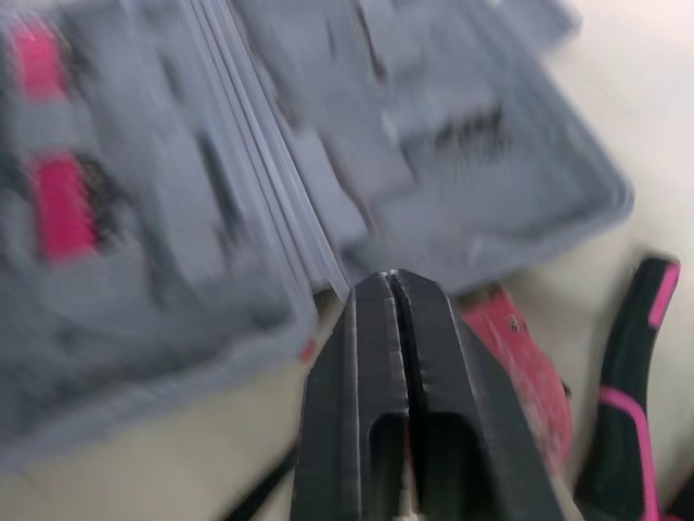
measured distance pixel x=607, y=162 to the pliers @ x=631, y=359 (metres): 0.077
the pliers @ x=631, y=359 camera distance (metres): 0.148
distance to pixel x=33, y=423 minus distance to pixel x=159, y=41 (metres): -0.068
